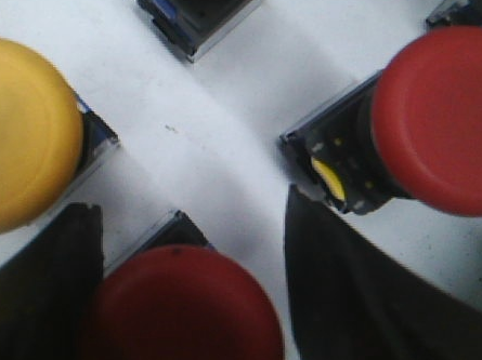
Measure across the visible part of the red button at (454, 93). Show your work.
Physical size ≈ 3.8 cm
Opposite edges: (454, 27), (454, 213)
Size in pixels = 213 - 27 = 186 px
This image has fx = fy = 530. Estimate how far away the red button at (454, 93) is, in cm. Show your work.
Distance = focal length · physical size / size in pixels = 530 · 3.8 / 186 = 10.8 cm
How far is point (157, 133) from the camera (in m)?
0.176
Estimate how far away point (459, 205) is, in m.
0.105
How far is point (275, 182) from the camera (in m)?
0.177
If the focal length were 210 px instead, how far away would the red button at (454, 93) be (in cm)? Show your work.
Distance = focal length · physical size / size in pixels = 210 · 3.8 / 186 = 4.3 cm
